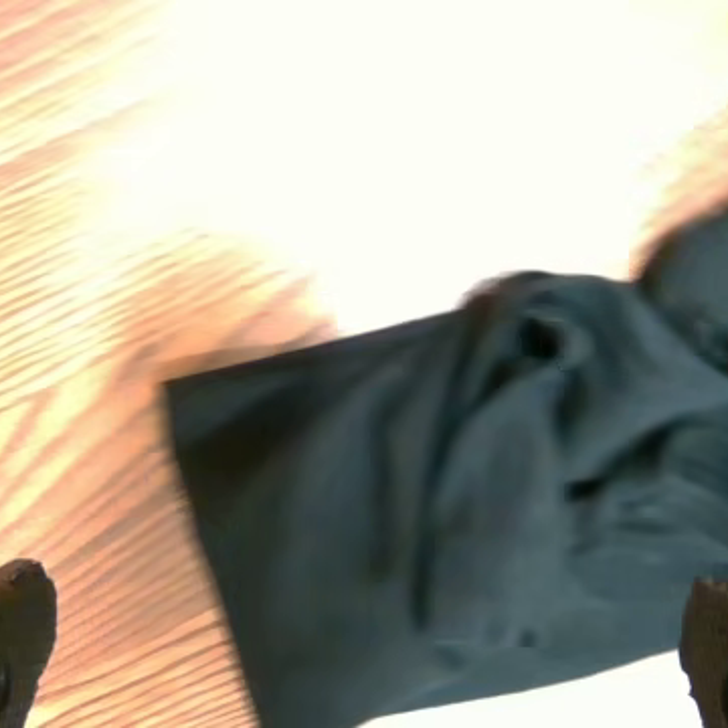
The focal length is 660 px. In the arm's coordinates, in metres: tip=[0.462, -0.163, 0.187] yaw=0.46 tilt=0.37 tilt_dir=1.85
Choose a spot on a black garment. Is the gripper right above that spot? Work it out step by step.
Black garment: pixel (476, 476)
Spot straight below the gripper: (342, 416)
Offset right in the image: about 0.048 m
Offset up in the image: about -0.020 m
Image right, in the arm's axes = (cos(yaw), sin(yaw)) = (cos(0.46), sin(0.46)) = (0.896, 0.444)
Image up, in the arm's axes = (-sin(yaw), cos(yaw)) = (-0.444, 0.896)
Move = offset right * image right + offset up * image up = 0.048 * (0.896, 0.444) + (-0.020) * (-0.444, 0.896) = (0.052, 0.003) m
Target = tip + move = (0.462, -0.163) + (0.052, 0.003) = (0.514, -0.160) m
Length of the move = sqrt(0.052^2 + 0.003^2) = 0.052 m
Lined up (within 0.02 m)? 0.052 >= 0.02, so no
